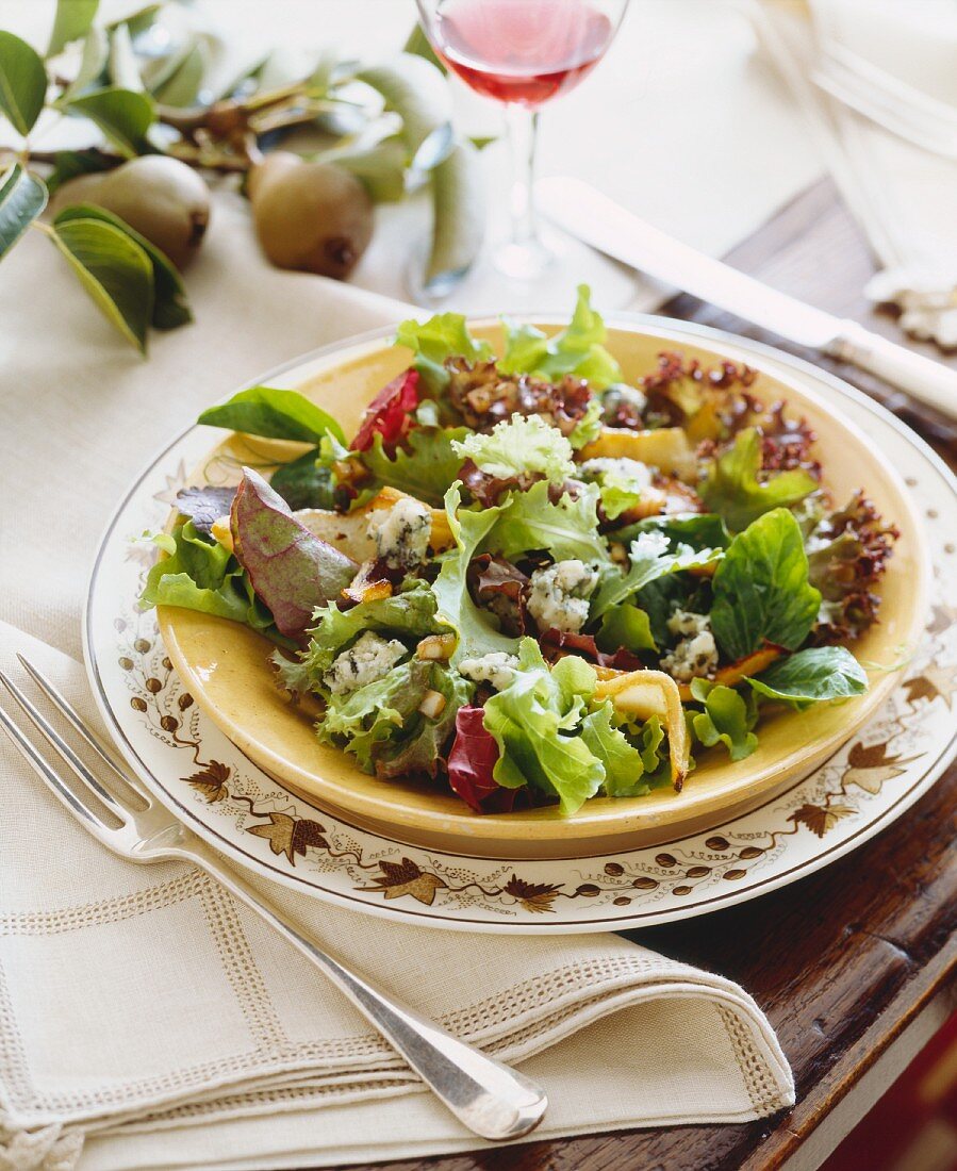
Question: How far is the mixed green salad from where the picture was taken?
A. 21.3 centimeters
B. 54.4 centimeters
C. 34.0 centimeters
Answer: B

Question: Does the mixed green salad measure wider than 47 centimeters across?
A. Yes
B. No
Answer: B

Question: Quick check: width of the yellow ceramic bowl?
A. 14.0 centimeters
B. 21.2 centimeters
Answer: B

